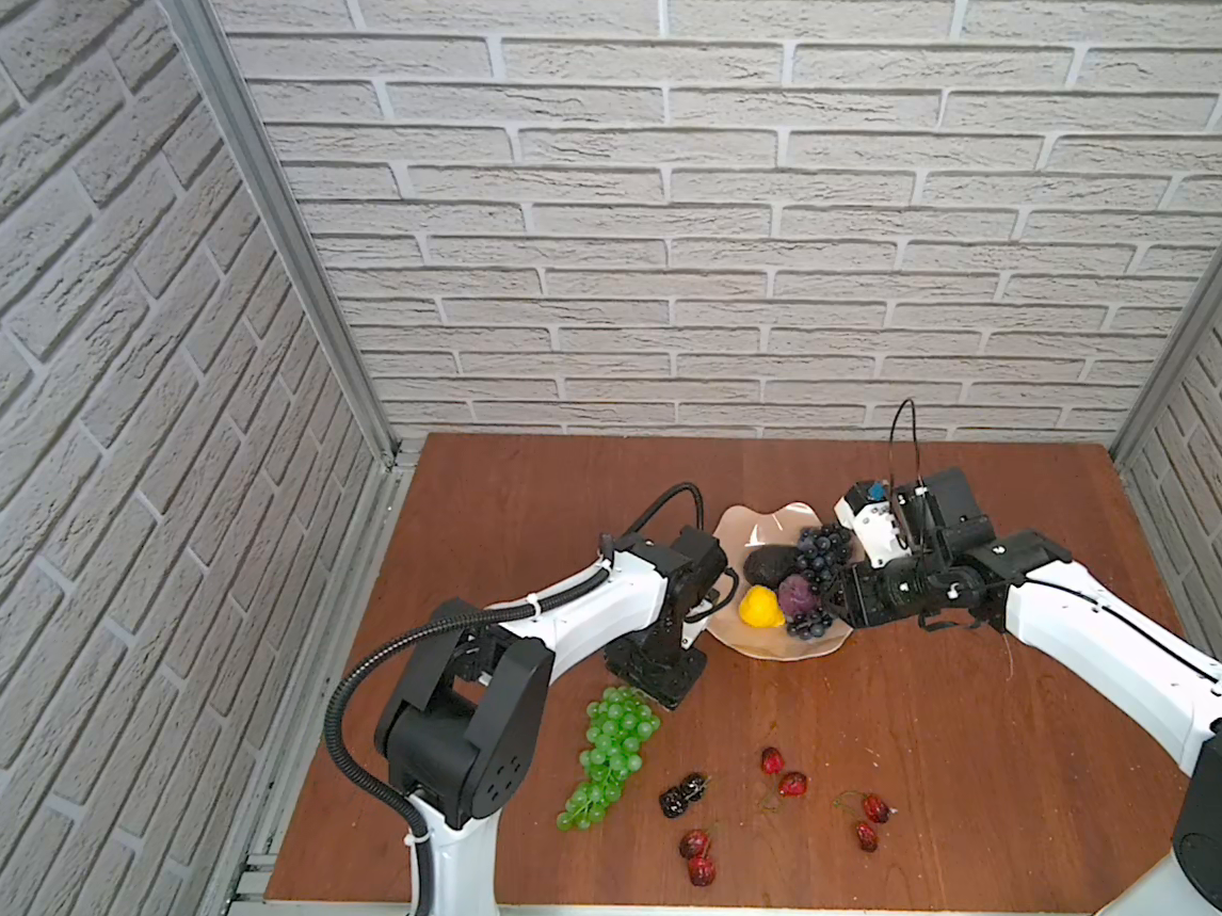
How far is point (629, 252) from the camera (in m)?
1.023
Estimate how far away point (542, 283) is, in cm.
106.0
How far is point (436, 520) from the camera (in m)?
1.142
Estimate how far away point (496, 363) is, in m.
1.162
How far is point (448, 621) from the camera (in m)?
0.532
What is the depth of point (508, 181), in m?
0.949
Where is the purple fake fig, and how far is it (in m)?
(796, 594), 1.001 m
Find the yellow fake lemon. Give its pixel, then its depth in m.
(759, 605), 0.999 m
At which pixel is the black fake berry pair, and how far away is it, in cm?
(674, 801), 86.1 cm
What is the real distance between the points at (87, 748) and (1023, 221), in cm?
116.0
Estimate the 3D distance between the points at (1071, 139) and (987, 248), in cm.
15.5
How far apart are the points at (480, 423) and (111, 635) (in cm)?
63.2
